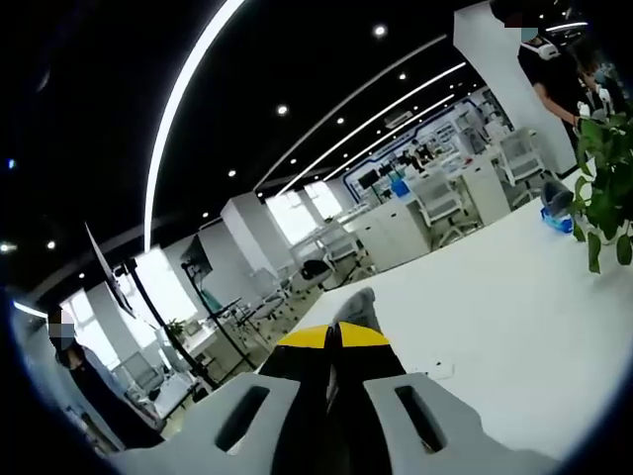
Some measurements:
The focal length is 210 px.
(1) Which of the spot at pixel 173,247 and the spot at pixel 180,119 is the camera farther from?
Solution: the spot at pixel 173,247
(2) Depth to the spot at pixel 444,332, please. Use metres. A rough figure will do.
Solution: 0.4 meters
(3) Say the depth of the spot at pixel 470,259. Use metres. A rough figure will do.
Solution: 0.6 meters
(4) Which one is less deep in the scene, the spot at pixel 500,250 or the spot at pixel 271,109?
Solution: the spot at pixel 500,250
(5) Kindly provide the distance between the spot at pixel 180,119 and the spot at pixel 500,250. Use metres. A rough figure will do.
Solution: 3.0 meters
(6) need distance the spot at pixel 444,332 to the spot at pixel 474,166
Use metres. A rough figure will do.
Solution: 2.2 meters
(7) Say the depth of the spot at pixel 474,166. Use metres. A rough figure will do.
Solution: 1.9 meters
